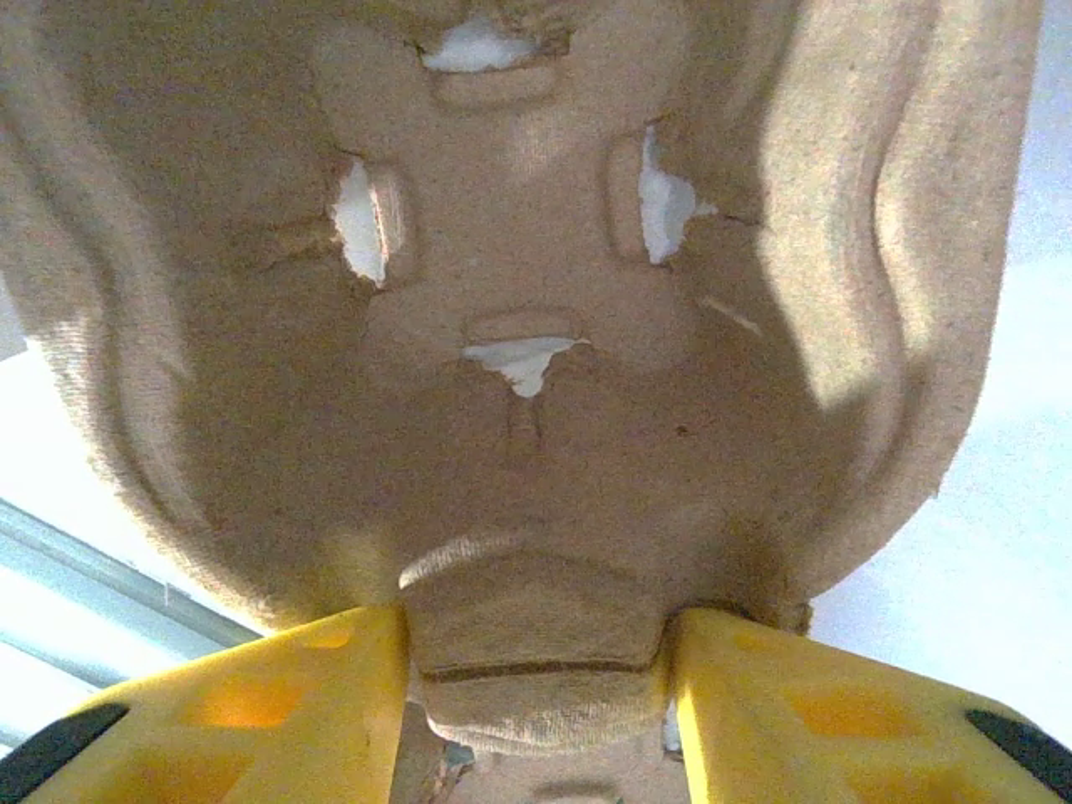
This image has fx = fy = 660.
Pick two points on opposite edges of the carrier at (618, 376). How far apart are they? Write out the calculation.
Real size ≈ 10.2 cm
Edges: (56, 376), (982, 376)
Size in pixels = 982 - 56 = 926 px
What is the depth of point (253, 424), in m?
0.087
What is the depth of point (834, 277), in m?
0.073
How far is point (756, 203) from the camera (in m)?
0.082
